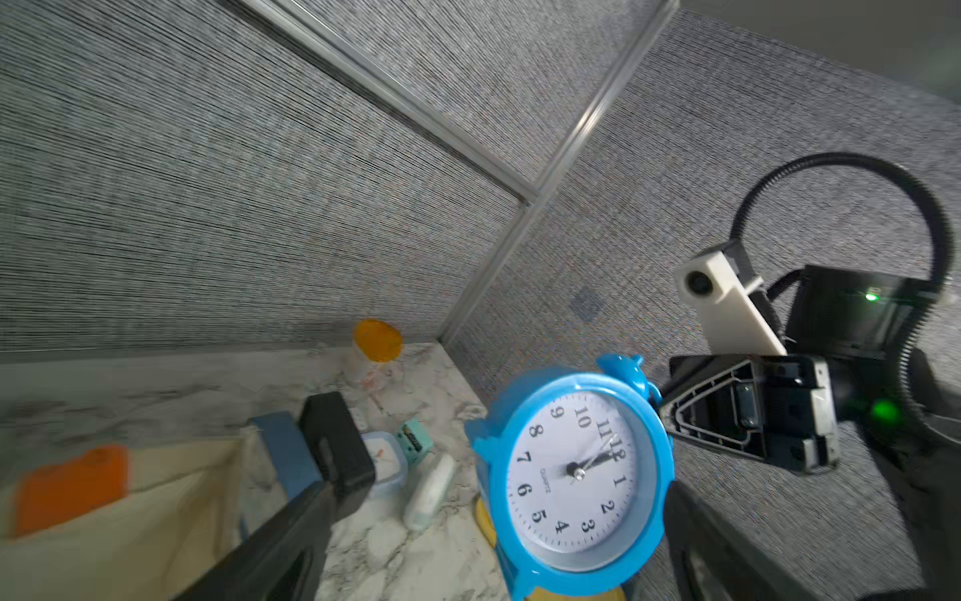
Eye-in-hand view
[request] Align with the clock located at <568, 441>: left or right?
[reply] Should be right.
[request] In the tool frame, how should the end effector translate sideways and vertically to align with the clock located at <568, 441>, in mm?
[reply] Shift 41 mm right and 54 mm down.
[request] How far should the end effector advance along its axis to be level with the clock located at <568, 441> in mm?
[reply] 68 mm from the fingertips.
